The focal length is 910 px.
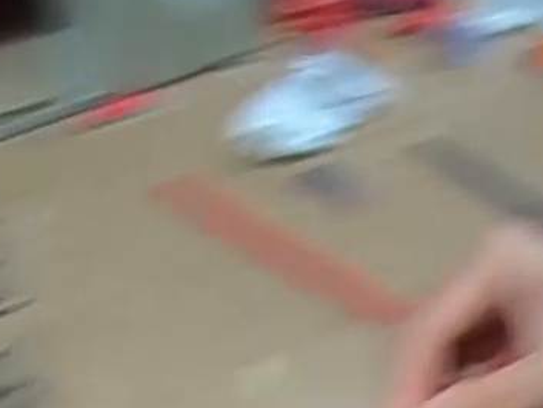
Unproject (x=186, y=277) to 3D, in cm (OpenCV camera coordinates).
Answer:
(-4.3, 3.8, 46.5)

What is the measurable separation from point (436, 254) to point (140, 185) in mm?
162

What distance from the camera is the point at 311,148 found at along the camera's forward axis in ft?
1.679

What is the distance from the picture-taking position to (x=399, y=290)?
0.465 metres

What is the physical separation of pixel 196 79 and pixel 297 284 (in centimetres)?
15.1

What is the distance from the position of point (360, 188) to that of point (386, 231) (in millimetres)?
35

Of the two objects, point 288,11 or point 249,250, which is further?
point 288,11

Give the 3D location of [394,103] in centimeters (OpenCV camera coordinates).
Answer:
(7.1, -5.8, 52.8)

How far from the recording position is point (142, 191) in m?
0.491

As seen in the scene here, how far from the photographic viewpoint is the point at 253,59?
56.7cm

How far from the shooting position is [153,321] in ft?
1.473

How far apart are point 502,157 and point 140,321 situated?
222 millimetres

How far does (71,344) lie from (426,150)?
0.734 feet

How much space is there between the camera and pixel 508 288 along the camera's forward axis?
0.299 m

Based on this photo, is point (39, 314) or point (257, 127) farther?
point (257, 127)

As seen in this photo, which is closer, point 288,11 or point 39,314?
point 39,314

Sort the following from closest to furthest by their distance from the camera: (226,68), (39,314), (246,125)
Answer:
(39,314) < (246,125) < (226,68)

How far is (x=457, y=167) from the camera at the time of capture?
20.23 inches

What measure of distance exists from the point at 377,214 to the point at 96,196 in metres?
0.151

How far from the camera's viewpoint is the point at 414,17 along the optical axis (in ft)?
1.898

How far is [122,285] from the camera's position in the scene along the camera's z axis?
18.04 inches

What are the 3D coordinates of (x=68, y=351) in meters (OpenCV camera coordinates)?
(-0.098, 0.071, 0.439)

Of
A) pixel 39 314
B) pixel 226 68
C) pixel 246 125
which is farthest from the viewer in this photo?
pixel 226 68
